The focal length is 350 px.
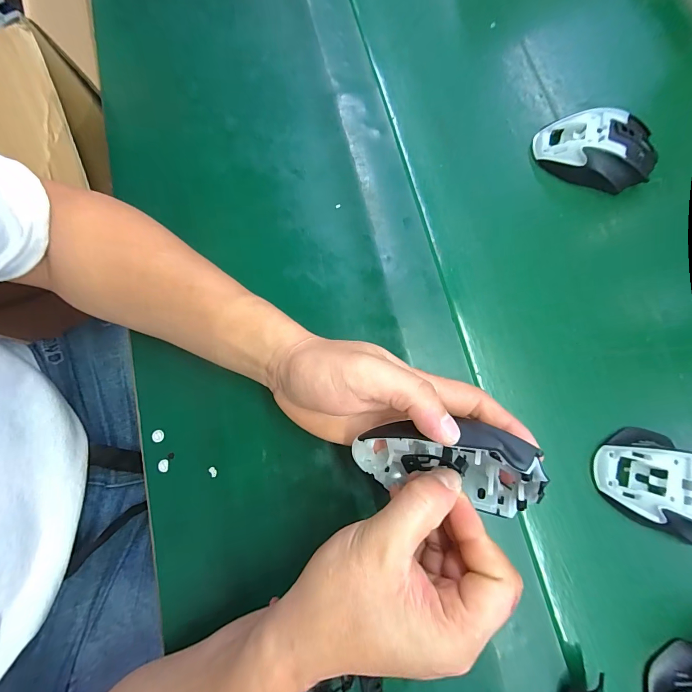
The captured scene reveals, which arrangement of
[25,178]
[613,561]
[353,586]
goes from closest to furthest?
[353,586] < [25,178] < [613,561]

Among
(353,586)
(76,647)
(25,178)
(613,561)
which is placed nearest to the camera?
(353,586)

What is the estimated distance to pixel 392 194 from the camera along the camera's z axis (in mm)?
354

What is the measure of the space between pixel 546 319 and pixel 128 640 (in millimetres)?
505

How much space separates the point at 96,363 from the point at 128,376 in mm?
39

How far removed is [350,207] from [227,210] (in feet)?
0.405

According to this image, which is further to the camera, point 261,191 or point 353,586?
point 261,191

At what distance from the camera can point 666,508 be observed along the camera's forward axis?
266 mm

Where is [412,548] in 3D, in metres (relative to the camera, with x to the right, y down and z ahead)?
(0.036, 0.109, 0.190)

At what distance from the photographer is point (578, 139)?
339 millimetres

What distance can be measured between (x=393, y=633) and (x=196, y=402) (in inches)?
9.12

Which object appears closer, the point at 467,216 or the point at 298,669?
the point at 298,669

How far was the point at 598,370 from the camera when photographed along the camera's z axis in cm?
32.6

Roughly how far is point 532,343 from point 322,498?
239 millimetres

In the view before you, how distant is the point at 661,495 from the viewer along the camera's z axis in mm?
272

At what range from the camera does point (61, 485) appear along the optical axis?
0.319 m

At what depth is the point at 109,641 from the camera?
13.24 inches

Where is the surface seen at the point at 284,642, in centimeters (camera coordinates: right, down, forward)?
(-3.4, 16.2, 19.3)

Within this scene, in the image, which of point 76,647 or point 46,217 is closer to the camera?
point 46,217

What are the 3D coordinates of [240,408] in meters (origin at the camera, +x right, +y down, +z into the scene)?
(-0.095, 0.056, 0.314)

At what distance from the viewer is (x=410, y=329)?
32.8 cm

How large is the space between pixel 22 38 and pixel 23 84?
0.040m

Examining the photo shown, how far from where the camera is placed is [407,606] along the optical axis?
17.8cm
